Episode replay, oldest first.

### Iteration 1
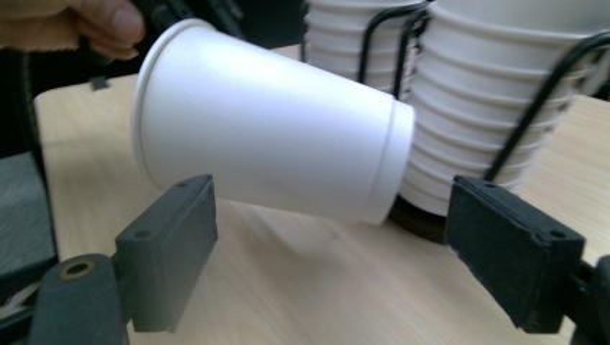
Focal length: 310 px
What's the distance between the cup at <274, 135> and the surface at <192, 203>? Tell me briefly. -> ~2.3 in
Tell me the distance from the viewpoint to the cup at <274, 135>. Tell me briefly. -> 5.2 in from the camera.
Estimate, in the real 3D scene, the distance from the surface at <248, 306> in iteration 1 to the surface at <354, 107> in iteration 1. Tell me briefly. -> Around 4.7 in, point to point.

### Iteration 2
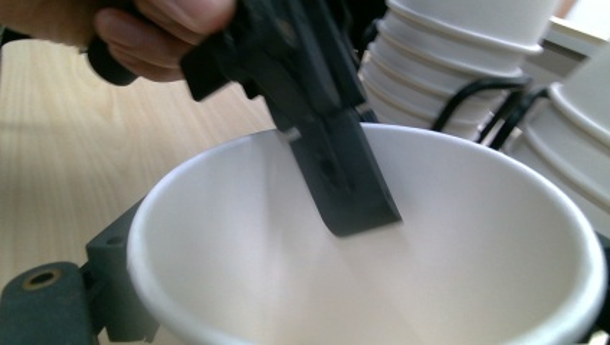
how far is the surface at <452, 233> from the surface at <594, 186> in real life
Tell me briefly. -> Around 3.1 in.
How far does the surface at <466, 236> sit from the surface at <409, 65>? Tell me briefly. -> ~4.6 in
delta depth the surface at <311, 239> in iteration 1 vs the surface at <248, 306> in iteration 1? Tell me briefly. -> by 1.6 in
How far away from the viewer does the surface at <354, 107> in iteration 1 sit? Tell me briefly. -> Close to 5.4 in.
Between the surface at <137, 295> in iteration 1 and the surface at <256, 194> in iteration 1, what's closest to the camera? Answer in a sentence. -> The surface at <137, 295> in iteration 1 sits closer.
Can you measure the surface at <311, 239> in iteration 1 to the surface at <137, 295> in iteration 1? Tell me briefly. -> Approximately 5.9 in.
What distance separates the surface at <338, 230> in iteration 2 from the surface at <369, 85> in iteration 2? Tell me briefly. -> About 5.3 in.
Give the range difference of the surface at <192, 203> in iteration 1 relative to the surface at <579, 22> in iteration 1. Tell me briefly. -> Roughly -2.2 in.
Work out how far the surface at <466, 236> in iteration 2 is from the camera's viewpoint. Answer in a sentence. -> The depth is 3.2 in.
